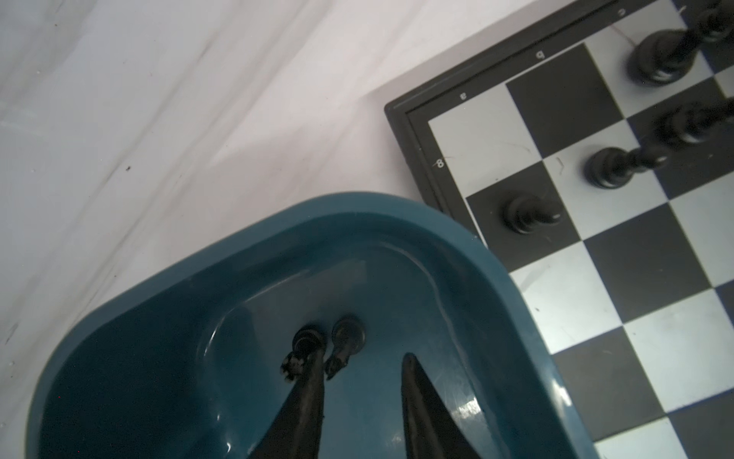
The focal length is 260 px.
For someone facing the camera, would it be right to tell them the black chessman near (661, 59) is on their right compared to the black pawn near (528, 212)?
no
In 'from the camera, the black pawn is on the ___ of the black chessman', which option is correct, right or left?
left
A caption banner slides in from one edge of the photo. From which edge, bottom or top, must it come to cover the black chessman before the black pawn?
top
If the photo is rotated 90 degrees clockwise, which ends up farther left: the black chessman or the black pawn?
the black pawn
